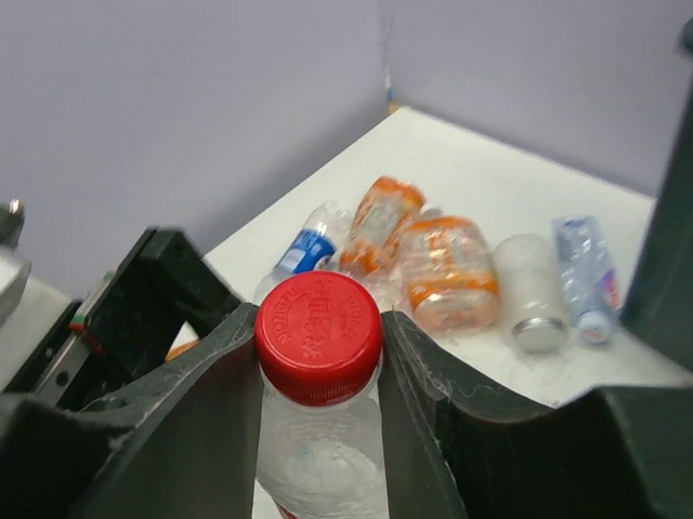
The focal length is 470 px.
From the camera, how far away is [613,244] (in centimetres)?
61.8

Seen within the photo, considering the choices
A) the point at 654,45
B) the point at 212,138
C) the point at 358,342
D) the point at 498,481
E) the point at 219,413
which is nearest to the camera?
the point at 498,481

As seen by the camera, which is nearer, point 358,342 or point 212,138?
point 358,342

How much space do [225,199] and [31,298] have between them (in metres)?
0.620

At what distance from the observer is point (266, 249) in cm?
72.4

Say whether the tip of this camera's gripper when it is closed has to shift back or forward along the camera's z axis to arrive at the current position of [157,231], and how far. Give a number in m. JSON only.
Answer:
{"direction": "forward", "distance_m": 0.070}

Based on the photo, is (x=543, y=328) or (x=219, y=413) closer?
(x=219, y=413)

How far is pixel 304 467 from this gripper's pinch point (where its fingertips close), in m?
0.050

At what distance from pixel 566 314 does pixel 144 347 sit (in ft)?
1.468

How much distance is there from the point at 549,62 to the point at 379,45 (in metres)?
0.317

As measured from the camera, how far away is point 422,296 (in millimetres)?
537

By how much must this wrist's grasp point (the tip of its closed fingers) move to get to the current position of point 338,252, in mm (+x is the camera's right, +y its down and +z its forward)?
(-4, -28, 515)

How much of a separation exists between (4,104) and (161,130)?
0.185 metres

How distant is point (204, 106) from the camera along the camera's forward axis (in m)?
0.668

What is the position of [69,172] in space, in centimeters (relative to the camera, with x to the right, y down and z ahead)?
(-35.1, -11.1, 58.0)

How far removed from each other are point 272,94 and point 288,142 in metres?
0.093

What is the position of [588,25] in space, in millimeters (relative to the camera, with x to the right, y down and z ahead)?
(298, -289, 583)

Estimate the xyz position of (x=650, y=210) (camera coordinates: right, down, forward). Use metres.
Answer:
(0.411, -0.067, 0.645)

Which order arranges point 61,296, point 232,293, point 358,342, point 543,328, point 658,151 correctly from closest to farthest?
point 358,342
point 61,296
point 232,293
point 543,328
point 658,151

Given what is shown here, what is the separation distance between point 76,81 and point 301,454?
1.851ft

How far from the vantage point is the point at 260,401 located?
0.418 feet

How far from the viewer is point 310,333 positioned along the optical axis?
0.365ft

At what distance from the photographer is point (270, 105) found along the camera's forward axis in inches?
29.38

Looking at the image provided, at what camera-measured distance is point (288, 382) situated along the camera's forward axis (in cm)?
10.9

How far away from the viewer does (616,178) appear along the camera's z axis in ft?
2.244

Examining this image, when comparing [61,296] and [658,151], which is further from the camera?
[658,151]

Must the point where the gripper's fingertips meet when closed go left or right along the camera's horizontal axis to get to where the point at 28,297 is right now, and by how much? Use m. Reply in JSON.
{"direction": "left", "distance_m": 0.108}
